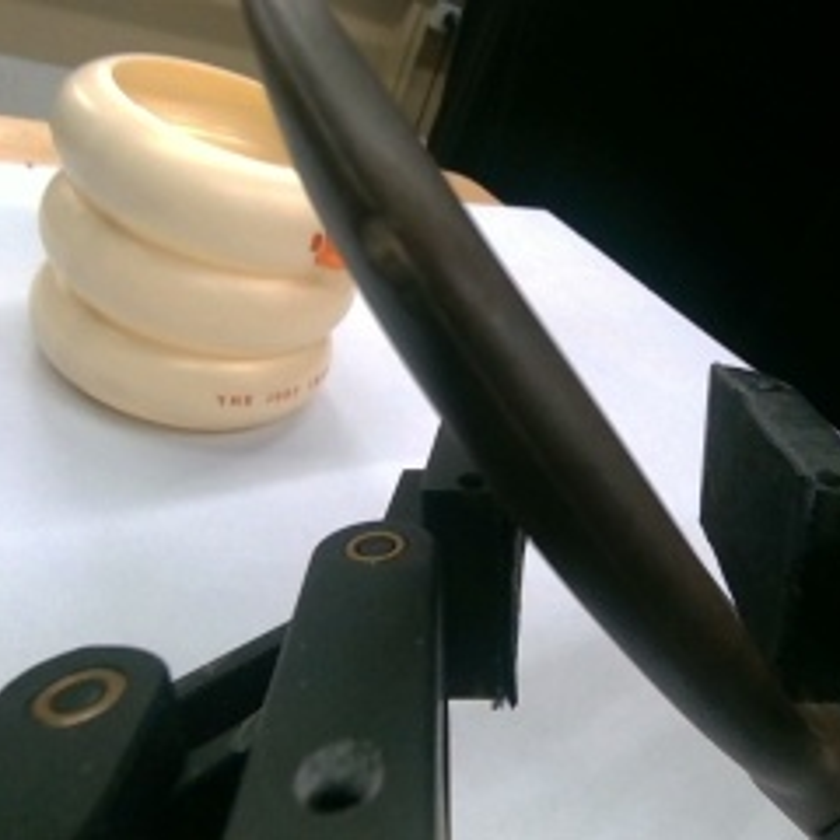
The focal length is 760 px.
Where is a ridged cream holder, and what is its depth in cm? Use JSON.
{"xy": [190, 295], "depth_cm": 23.1}
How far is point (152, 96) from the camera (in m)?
0.252
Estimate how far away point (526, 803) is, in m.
0.211
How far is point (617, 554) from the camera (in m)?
0.067
